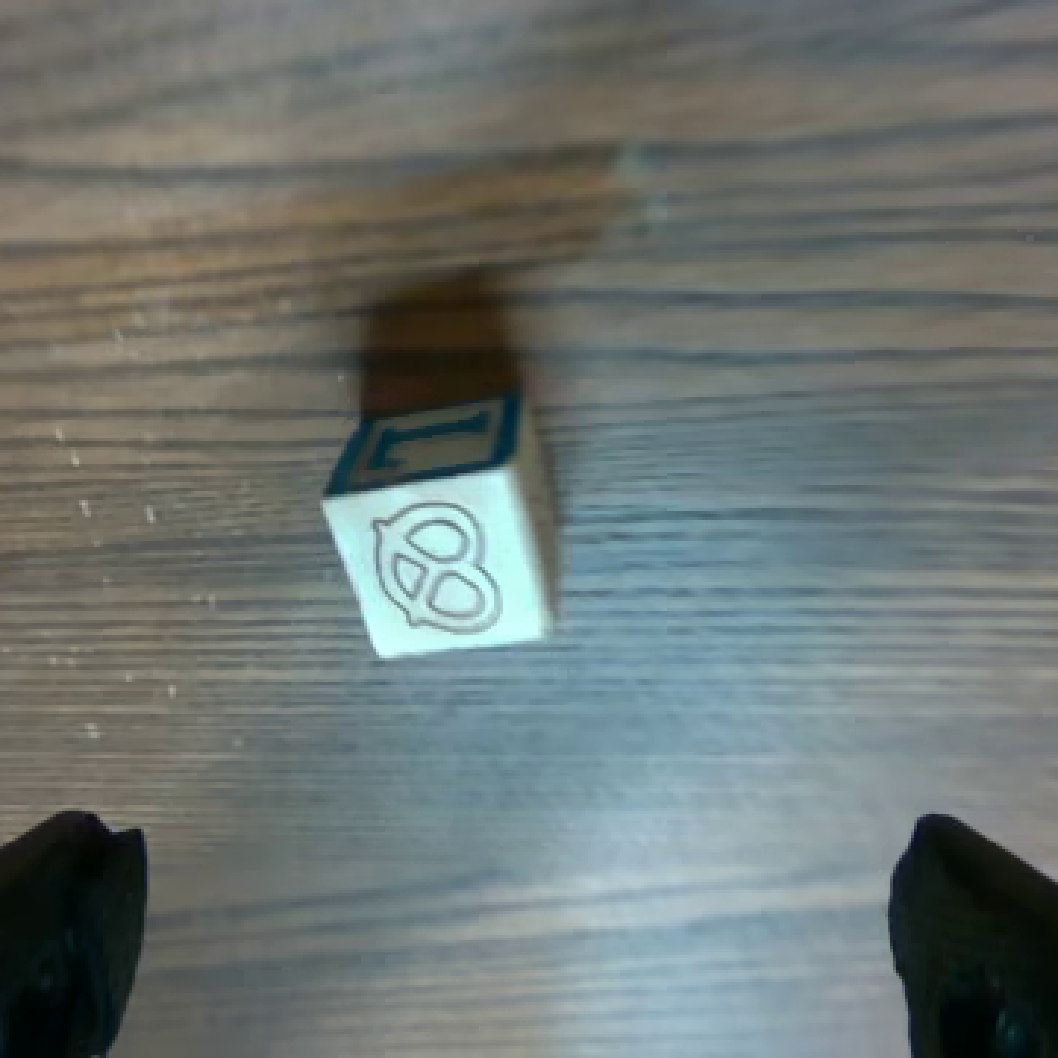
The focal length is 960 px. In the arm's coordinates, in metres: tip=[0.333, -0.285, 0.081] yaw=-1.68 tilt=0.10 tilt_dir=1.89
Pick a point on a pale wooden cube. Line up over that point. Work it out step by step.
Pale wooden cube: at (436, 504)
Going straight down, the gripper lands at: (510, 582)
Error right in the image ≈ -0.010 m
Error up in the image ≈ 0.013 m
Image right, in the arm's axes = (cos(yaw), sin(yaw)) = (cos(-1.68), sin(-1.68)) = (-0.109, -0.994)
Image up, in the arm's axes = (-sin(yaw), cos(yaw)) = (0.994, -0.109)
Move = error right * image right + error up * image up = -0.010 * (-0.109, -0.994) + 0.013 * (0.994, -0.109) = (0.014, 0.009) m
New position = tip + move = (0.333, -0.285) + (0.014, 0.009) = (0.347, -0.276) m
Distance to move = sqrt(0.014^2 + 0.009^2) = 0.017 m
Already lined up (within 0.02 m)? 0.017 < 0.02, so yes
